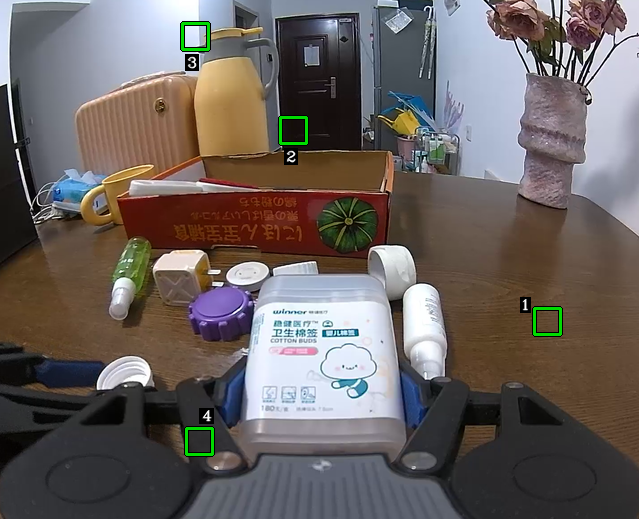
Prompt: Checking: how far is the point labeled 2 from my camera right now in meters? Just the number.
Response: 4.485

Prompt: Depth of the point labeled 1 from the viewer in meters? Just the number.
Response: 0.232

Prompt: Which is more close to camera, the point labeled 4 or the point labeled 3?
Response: point labeled 4

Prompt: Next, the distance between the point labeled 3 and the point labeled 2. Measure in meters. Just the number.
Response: 2.357

